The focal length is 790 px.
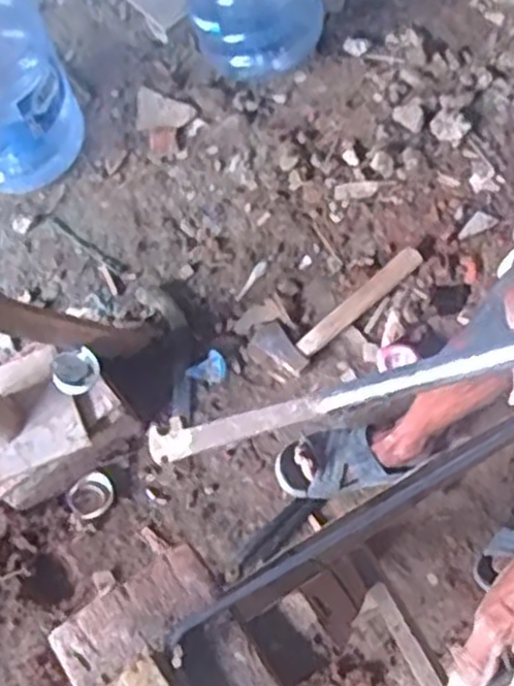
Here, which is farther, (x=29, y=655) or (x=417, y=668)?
(x=29, y=655)

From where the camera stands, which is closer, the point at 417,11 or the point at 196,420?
the point at 196,420

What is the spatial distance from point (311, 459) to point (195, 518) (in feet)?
0.83

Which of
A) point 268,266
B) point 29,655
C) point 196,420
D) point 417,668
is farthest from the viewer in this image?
point 268,266

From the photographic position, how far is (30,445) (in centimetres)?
132.8

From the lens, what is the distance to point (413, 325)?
1547mm

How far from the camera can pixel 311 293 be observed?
5.271 ft

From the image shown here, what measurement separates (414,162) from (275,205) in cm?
32.2

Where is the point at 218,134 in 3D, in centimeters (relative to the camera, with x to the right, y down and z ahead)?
(-8.2, -45.7, 183.9)

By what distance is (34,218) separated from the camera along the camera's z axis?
1.76 m

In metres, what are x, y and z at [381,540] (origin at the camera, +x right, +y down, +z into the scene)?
(0.213, 0.338, 1.320)

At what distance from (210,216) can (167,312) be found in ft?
0.84

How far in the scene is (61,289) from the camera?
166.1 centimetres

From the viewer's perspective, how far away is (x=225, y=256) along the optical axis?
167.3 cm

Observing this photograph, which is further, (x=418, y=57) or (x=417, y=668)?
(x=418, y=57)

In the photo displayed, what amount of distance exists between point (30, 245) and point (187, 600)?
1.31 meters

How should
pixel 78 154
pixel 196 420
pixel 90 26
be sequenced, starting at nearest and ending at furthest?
pixel 196 420 < pixel 78 154 < pixel 90 26

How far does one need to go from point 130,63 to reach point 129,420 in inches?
37.72

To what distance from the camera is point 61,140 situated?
1789mm

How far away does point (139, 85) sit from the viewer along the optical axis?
1914 mm

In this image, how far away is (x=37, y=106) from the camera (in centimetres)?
159.9

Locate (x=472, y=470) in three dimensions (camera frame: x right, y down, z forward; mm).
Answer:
(377, 224, 1350)

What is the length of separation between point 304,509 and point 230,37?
1058 millimetres
